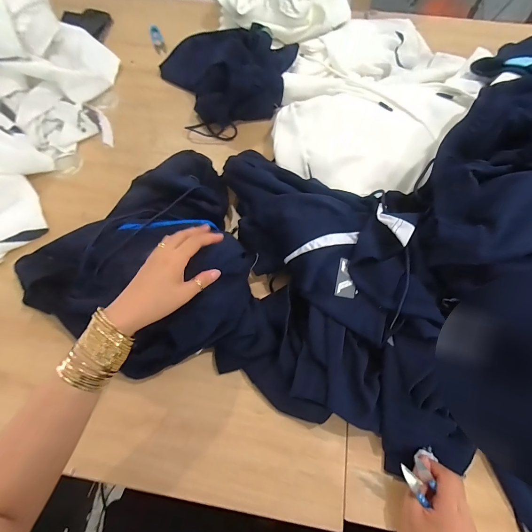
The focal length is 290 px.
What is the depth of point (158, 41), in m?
0.779
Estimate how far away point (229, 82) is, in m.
0.611
